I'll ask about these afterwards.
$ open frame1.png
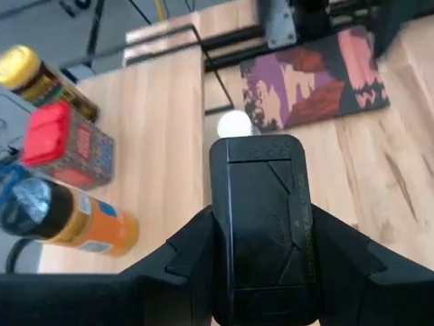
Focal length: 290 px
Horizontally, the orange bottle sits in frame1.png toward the left.
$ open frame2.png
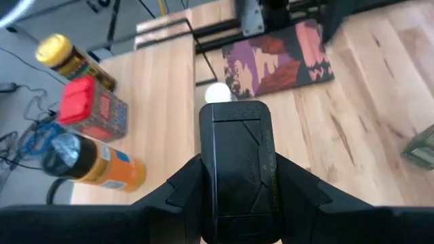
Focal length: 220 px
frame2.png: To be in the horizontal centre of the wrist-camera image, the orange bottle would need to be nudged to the right.
